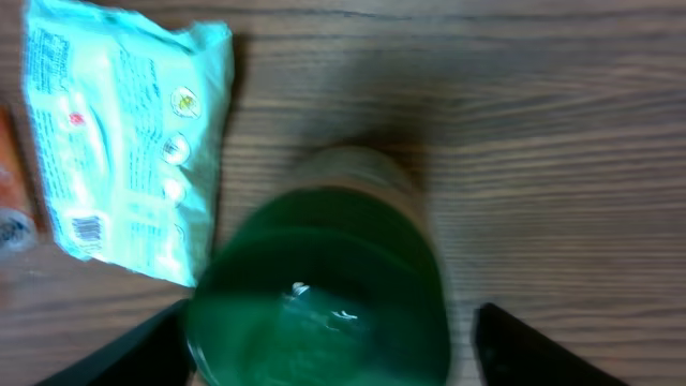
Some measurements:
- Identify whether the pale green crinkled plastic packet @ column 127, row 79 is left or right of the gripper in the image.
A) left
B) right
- A)
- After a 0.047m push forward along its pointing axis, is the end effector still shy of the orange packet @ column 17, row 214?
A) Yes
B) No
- A)
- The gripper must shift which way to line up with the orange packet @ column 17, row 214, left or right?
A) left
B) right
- A)
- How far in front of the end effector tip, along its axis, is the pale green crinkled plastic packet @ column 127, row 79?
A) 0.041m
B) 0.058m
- B)
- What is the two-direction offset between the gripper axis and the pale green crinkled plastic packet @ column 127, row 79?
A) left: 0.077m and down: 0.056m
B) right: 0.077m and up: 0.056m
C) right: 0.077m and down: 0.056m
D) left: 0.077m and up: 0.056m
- D)
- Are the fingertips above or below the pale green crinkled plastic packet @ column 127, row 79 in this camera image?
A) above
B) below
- B)
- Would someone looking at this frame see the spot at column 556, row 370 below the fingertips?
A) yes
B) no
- A)
